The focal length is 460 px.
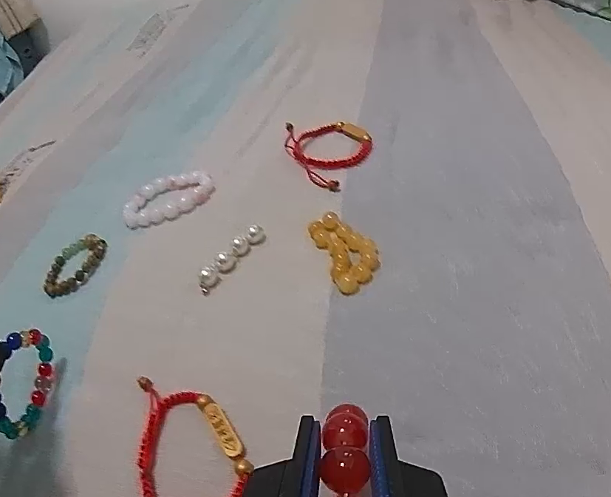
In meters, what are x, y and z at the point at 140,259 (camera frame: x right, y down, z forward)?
(-0.116, 0.005, 0.306)

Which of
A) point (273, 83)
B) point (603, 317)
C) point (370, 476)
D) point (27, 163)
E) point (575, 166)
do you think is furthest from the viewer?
point (27, 163)

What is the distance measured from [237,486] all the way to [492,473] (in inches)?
4.15

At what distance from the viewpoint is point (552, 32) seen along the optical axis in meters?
0.51

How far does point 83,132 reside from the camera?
0.60m

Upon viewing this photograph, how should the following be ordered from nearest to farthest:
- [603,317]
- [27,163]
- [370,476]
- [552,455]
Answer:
[370,476] → [552,455] → [603,317] → [27,163]

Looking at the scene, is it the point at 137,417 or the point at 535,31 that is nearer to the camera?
the point at 137,417

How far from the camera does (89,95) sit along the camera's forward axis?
30.23 inches

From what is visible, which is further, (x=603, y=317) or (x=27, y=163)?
(x=27, y=163)

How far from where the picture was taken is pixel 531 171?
0.28 metres

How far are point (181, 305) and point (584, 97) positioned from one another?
15.09 inches

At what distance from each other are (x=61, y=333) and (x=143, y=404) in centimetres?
10.4

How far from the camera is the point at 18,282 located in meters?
0.34

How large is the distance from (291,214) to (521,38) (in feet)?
1.42

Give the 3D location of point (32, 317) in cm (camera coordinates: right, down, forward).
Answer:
(-20.7, 4.3, 29.7)

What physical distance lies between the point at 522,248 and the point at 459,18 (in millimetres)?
516

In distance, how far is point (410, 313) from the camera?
8.55 inches

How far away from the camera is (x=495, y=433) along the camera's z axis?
0.16 m

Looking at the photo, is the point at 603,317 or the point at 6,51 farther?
the point at 6,51

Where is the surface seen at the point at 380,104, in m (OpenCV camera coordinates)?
(0.066, -0.133, 0.400)

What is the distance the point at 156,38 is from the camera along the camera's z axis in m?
0.90

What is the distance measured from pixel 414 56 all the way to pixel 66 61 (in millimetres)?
956

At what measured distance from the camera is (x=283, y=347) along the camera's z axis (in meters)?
0.22
